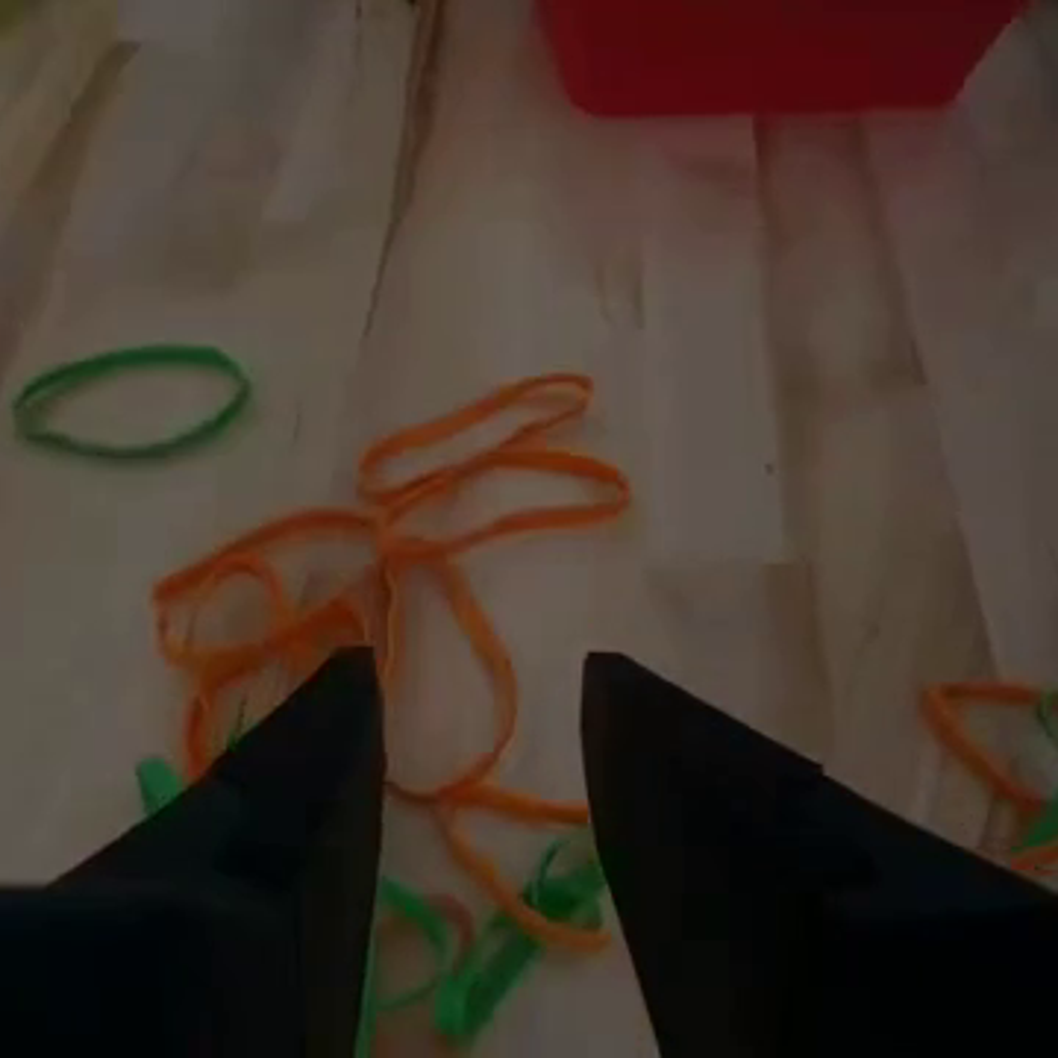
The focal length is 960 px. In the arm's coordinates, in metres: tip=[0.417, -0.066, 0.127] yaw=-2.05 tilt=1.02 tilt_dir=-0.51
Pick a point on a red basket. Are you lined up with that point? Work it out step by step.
Red basket: pixel (656, 57)
Going straight down, the gripper lands at: (433, 974)
Error right in the image ≈ 0.091 m
Error up in the image ≈ 0.321 m
Image right, in the arm's axes = (cos(yaw), sin(yaw)) = (cos(-2.05), sin(-2.05)) = (-0.461, -0.887)
Image up, in the arm's axes = (-sin(yaw), cos(yaw)) = (0.887, -0.461)
Move = error right × image right + error up × image up = 0.091 × (-0.461, -0.887) + 0.321 × (0.887, -0.461) = (0.243, -0.229) m
Goal = tip + move = (0.417, -0.066) + (0.243, -0.229) = (0.660, -0.295) m
Length of the move = √(0.243² + (-0.229)²) = 0.334 m
Lined up (within 0.02 m)? 0.334 ≥ 0.02, so no
